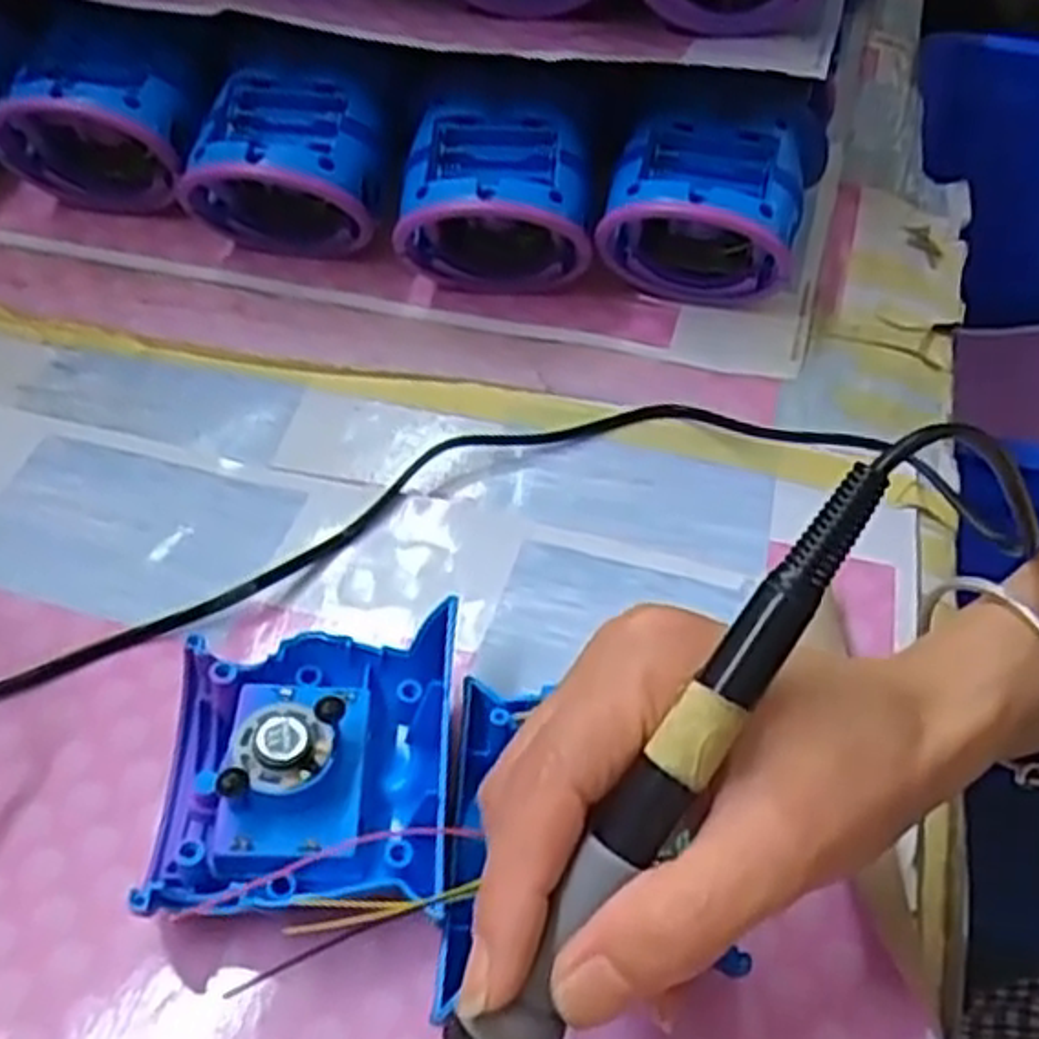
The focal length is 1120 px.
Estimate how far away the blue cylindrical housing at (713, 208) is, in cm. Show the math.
Edge pixels: (596, 225), (800, 225)
Real size ≈ 8.8 cm
Apparent size = 800 - 596 = 204 px
Distance = focal length * real size / apparent size = 1120 * 8.8 / 204 = 48.3 cm
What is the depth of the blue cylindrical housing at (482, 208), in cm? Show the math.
Edge pixels: (400, 198), (591, 198)
Real size ≈ 8.2 cm
Apparent size = 591 - 400 = 191 px
Distance = focal length * real size / apparent size = 1120 * 8.2 / 191 = 48.1 cm
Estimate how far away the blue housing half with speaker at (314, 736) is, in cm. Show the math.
Edge pixels: (129, 907), (455, 599)
Real size ≈ 12.9 cm
Apparent size = sqrt((455 - 129)^2 + (907 - 599)^2) = 448 px
Distance = focal length * real size / apparent size = 1120 * 12.9 / 448 = 32.2 cm
